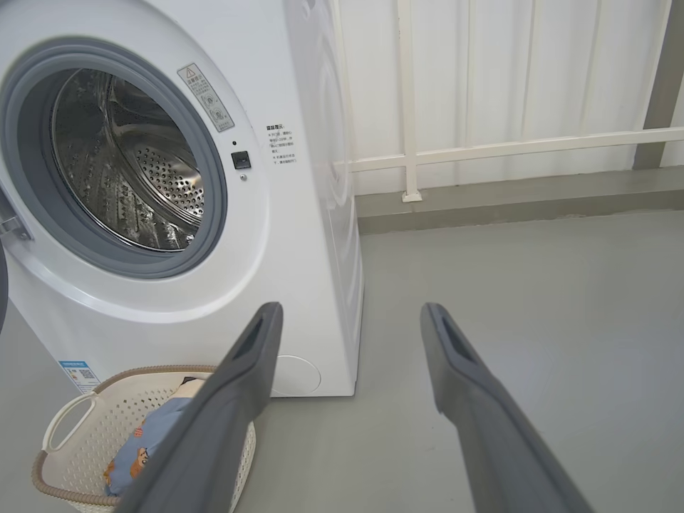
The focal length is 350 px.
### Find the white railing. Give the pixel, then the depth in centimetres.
x=526, y=143, 110.8 cm

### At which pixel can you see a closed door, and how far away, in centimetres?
I don't see any closed door in this image.

